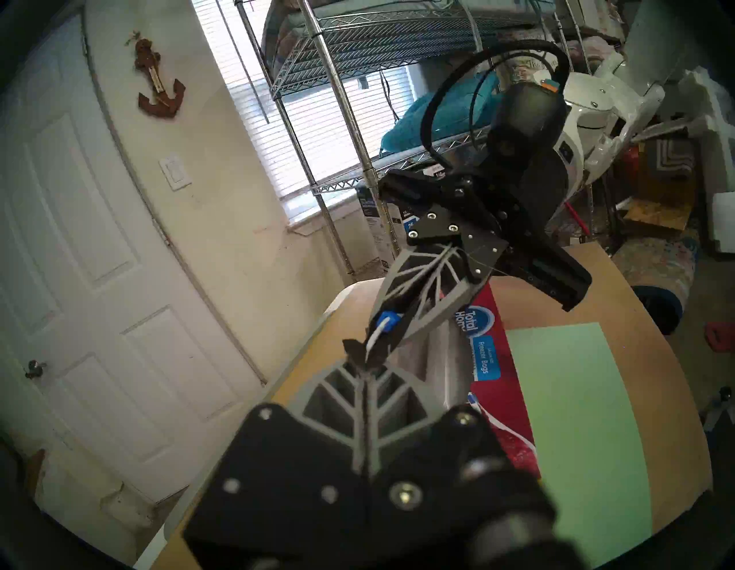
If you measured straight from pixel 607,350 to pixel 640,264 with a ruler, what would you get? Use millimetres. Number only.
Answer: 1521
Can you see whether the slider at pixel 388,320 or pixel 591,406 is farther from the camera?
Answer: pixel 591,406
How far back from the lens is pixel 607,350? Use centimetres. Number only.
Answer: 24.6
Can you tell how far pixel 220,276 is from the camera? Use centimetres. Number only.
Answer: 100.5
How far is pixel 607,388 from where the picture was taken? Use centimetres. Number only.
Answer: 21.3
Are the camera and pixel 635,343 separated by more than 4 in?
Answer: Yes
